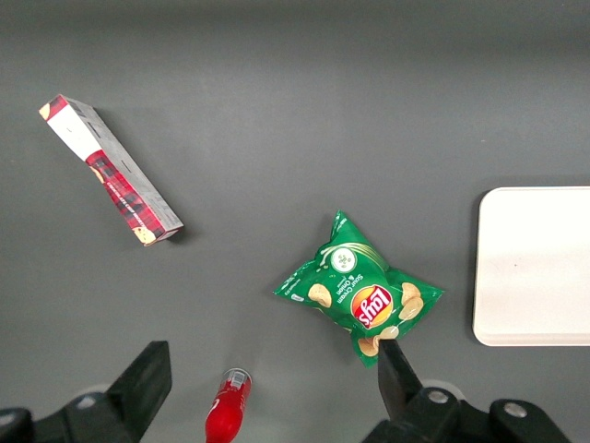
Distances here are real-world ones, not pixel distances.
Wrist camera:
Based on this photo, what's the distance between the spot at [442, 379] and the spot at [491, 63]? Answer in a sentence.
The Euclidean distance from the spot at [442, 379] to the spot at [491, 63] measures 52.3 cm.
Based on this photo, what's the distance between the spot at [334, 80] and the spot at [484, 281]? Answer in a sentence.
The Euclidean distance from the spot at [334, 80] to the spot at [484, 281] measures 40.6 cm.
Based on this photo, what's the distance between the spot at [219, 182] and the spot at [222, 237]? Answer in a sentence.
The Euclidean distance from the spot at [219, 182] to the spot at [222, 237] measures 9.1 cm.
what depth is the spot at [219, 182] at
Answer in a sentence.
The spot at [219, 182] is at a depth of 57.6 cm.
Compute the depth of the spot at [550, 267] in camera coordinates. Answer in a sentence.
The distance from the camera to the spot at [550, 267] is 58.3 cm.
